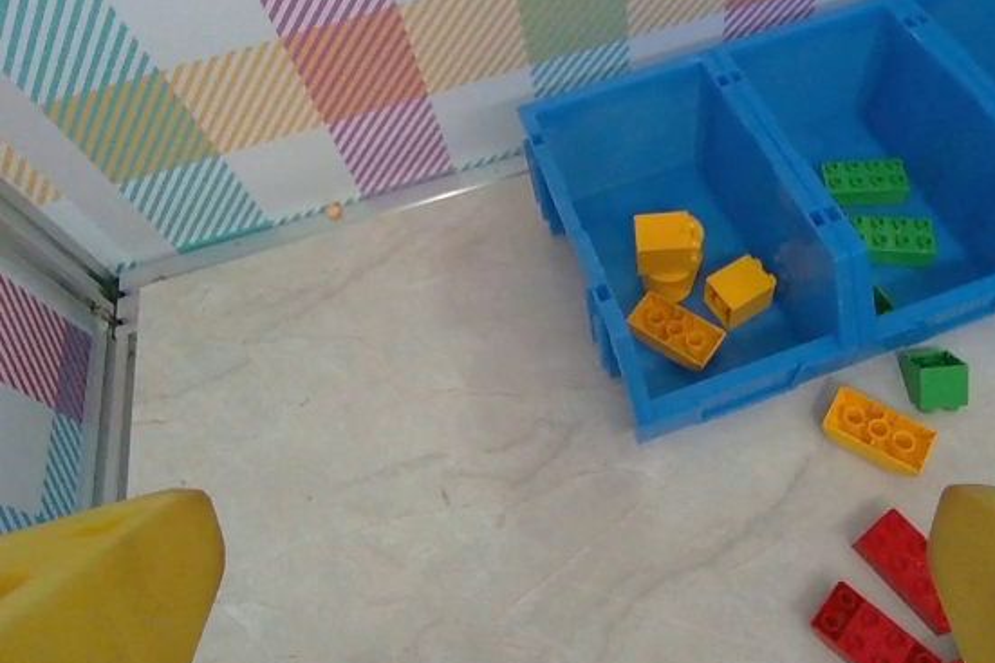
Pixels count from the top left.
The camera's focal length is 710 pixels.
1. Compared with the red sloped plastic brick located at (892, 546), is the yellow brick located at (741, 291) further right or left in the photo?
Left.
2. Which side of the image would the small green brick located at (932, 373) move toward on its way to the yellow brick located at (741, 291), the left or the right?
Left.
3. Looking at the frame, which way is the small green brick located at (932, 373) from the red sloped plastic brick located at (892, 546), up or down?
Up.
